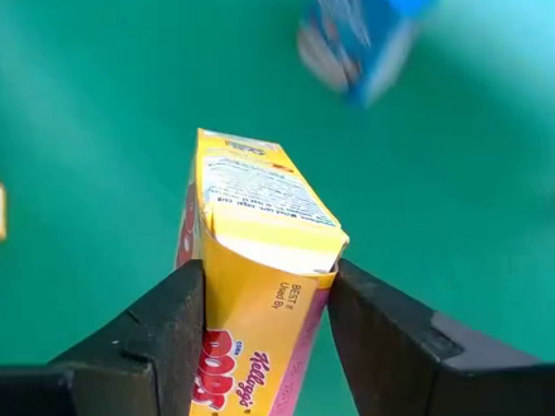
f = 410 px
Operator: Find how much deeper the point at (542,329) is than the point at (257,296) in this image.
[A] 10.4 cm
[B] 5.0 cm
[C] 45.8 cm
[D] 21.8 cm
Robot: D
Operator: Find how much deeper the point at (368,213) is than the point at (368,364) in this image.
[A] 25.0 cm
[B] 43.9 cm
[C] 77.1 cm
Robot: A
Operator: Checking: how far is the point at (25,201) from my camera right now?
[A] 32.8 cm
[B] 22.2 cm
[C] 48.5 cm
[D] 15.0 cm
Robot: A
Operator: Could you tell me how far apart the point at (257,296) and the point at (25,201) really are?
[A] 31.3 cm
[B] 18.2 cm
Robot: A
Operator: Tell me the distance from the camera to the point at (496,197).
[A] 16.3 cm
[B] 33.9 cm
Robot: B
